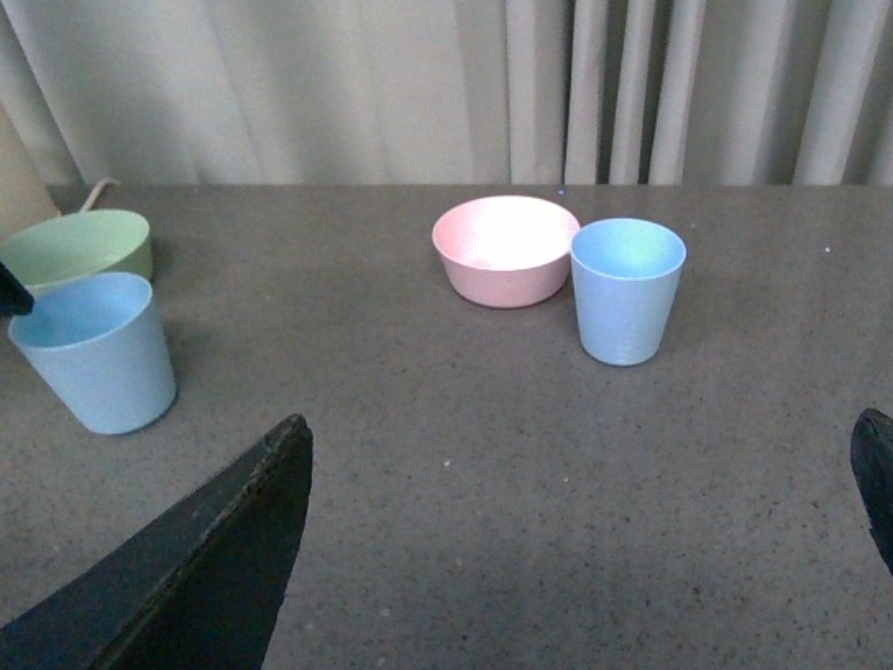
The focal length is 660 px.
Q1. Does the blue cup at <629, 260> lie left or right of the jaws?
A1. right

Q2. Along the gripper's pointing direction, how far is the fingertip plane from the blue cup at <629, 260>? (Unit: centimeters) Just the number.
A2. 34.6

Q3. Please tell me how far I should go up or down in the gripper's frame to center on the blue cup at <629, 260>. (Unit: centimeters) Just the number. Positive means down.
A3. 15.4

